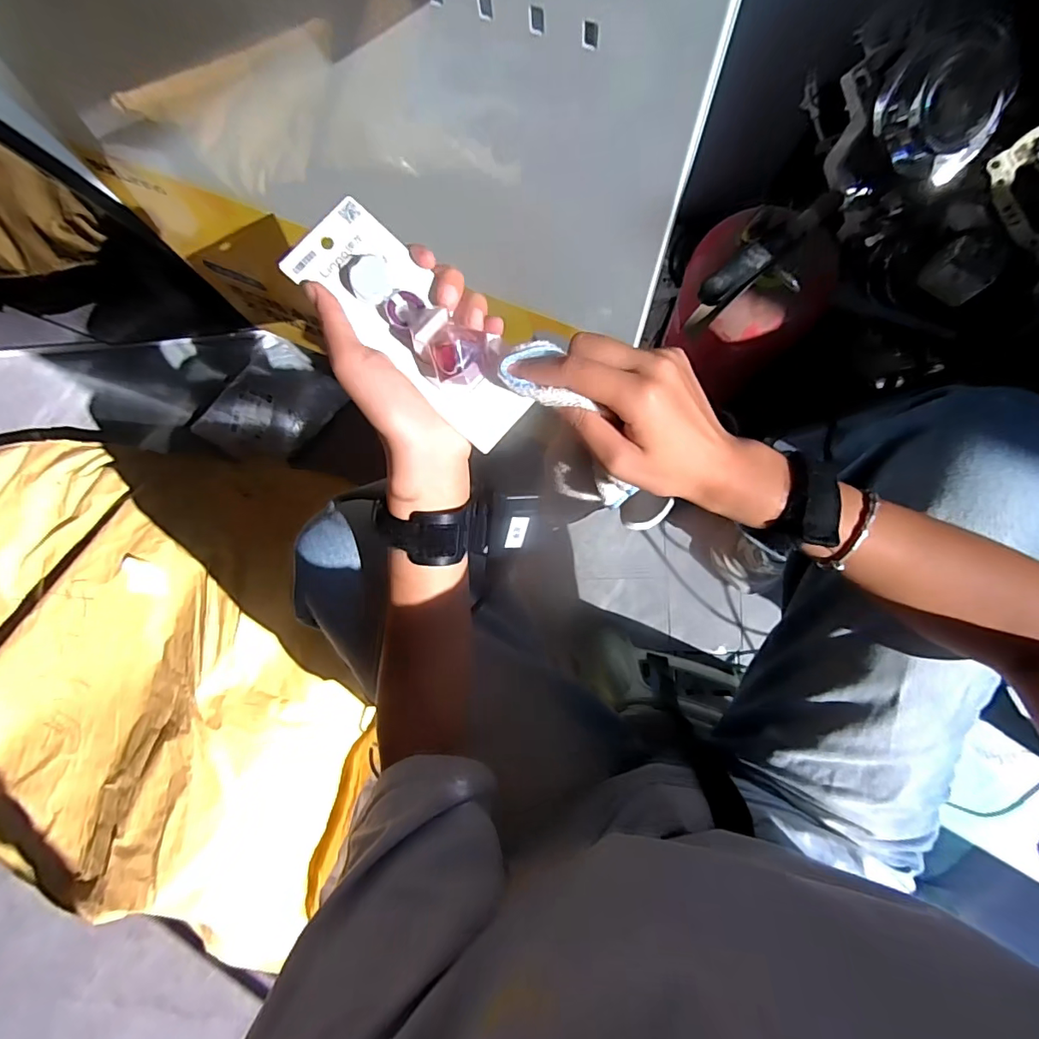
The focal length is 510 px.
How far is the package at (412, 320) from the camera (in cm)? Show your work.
Endpoints: (312, 228), (519, 420)
Physical span ≈ 16.5 cm
Span in pixels = √((519 - 312)² + (420 - 228)²) = 282 px
Distance from the camera = focal length · physical span / span in pixels = 510 · 16.5 / 282 = 29.8 cm
